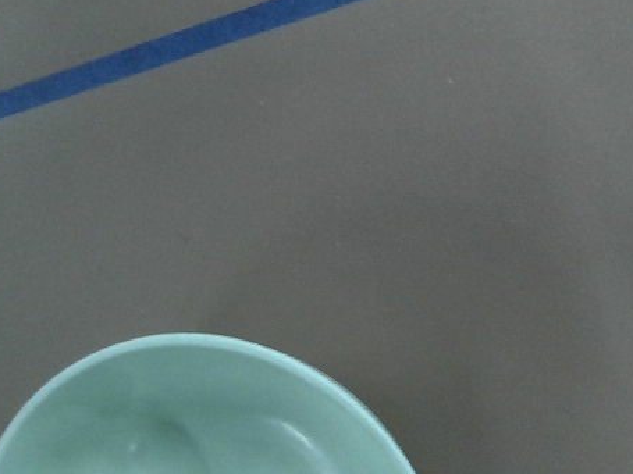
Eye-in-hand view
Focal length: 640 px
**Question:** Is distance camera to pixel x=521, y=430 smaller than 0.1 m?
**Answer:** No

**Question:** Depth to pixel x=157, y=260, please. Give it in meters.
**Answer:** Pixel x=157, y=260 sits about 0.230 m away.

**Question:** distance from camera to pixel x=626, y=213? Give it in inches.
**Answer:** I'd say 7.8 in.

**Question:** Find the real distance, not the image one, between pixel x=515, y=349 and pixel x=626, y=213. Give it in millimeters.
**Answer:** 54 mm or so.

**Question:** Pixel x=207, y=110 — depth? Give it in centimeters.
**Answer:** The depth is 22.8 cm.

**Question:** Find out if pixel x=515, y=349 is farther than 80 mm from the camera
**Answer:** Yes

